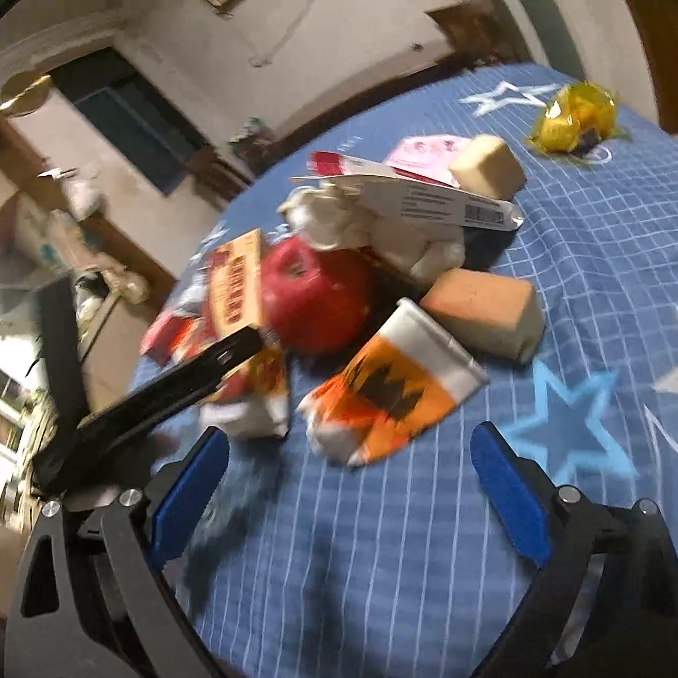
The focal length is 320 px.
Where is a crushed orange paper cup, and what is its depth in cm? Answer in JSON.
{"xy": [413, 373], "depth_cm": 15.7}
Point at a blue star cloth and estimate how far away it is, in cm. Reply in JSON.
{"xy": [566, 438], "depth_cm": 10.6}
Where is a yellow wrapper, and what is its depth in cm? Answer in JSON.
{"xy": [560, 125], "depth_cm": 16.7}
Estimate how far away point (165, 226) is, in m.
1.356
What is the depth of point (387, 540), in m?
0.135
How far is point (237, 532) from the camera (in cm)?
18.5
